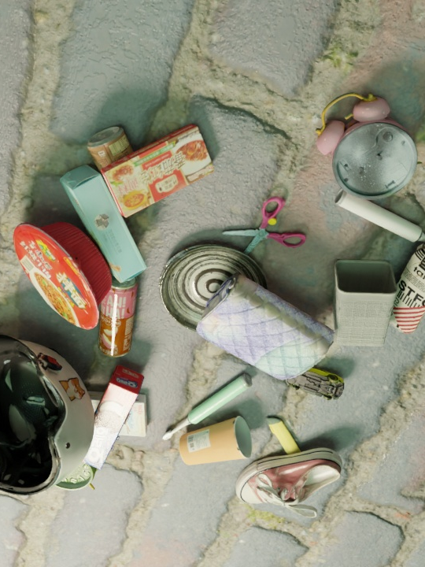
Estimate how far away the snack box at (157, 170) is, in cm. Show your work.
Opposite edges: (111, 194), (206, 146)
True size ≈ 15.4 cm
Apparent size = √((206 - 111)² + (194 - 146)²) = 106 px
Focal length ≈ 720 px
Depth = focal length × true size / apparent size = 720 × 15.4 / 106 = 104.6 cm
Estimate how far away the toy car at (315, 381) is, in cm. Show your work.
Opposite edges: (288, 379), (339, 397)
True size ≈ 9.4 cm
Apparent size = √((339 - 288)² + (397 - 379)²) = 54 px
Depth = focal length × true size / apparent size = 720 × 9.4 / 54 = 125.3 cm
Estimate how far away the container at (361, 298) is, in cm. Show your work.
Opposite edges: (365, 260), (365, 346)
True size ≈ 13.7 cm
Apparent size = 346 - 260 = 86 px
Depth = focal length × true size / apparent size = 720 × 13.7 / 86 = 114.7 cm
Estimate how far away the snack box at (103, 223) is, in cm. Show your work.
Opposite edges: (76, 168), (133, 278)
True size ≈ 18.8 cm
Apparent size = √((133 - 76)² + (278 - 168)²) = 124 px
Depth = focal length × true size / apparent size = 720 × 18.8 / 124 = 109.2 cm
